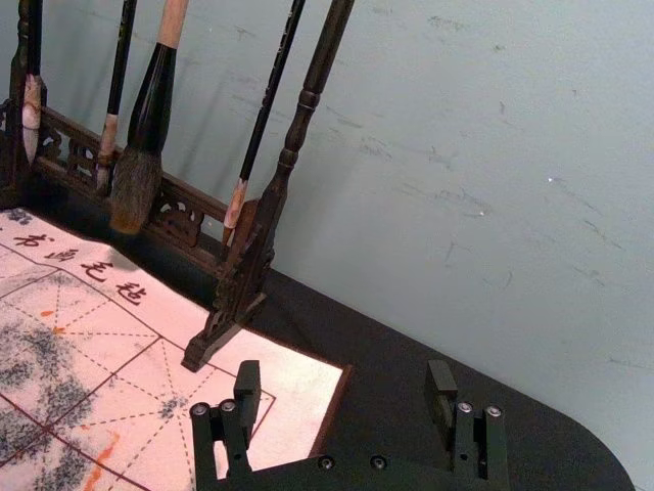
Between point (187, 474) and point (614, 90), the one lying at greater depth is point (614, 90).
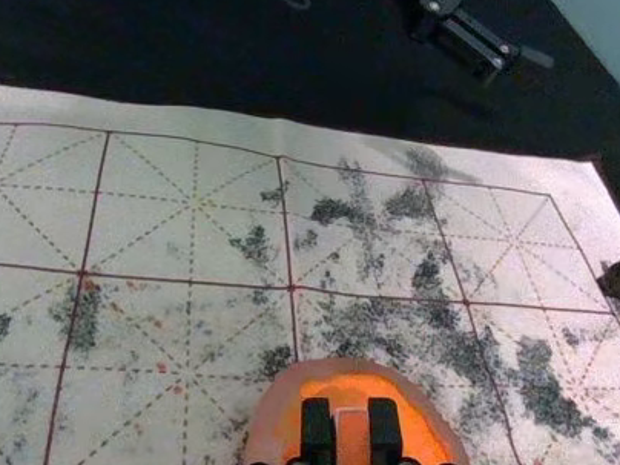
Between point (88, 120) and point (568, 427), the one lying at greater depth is point (88, 120).
